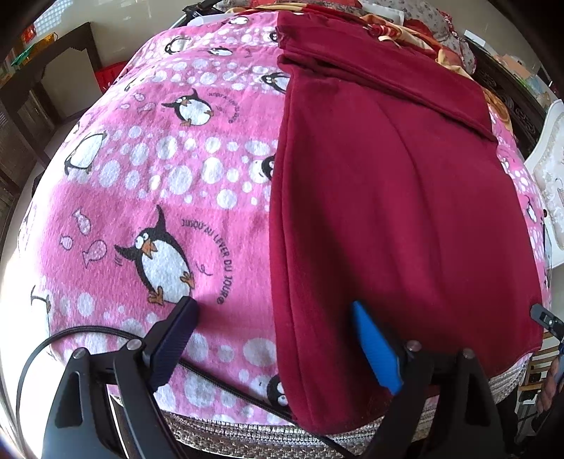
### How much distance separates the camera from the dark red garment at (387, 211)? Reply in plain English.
Roughly 13.3 cm.

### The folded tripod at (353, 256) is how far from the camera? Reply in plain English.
No folded tripod in view, so I can't say.

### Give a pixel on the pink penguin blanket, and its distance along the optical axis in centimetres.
(176, 176), 13.7 cm

